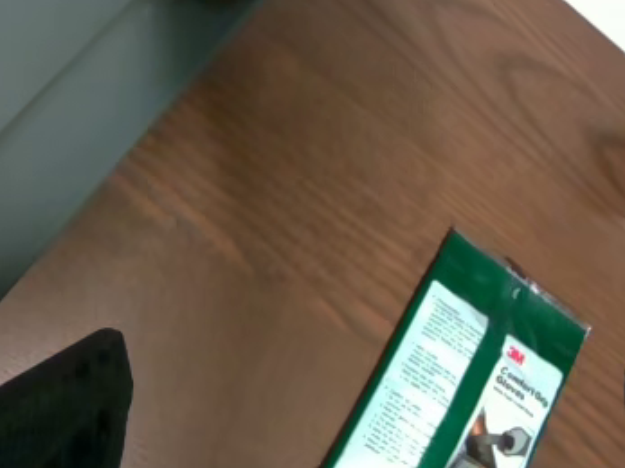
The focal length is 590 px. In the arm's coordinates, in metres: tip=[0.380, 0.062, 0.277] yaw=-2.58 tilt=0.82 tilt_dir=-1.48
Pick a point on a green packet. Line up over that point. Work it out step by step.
Green packet: pixel (463, 386)
Where the gripper would land: (166, 322)
Error right in the image: about 0.197 m
Error up in the image: about -0.044 m
Image right, in the arm's axes = (cos(yaw), sin(yaw)) = (cos(-2.58), sin(-2.58)) = (-0.846, -0.533)
Image up, in the arm's axes = (-sin(yaw), cos(yaw)) = (0.533, -0.846)
Move = error right * image right + error up * image up = 0.197 * (-0.846, -0.533) + (-0.044) * (0.533, -0.846) = (-0.190, -0.068) m
Goal = tip + move = (0.380, 0.062) + (-0.190, -0.068) = (0.190, -0.006) m
Length of the move = sqrt((-0.190)^2 + (-0.068)^2) = 0.202 m
Lined up already (within 0.02 m)? 0.202 >= 0.02, so no
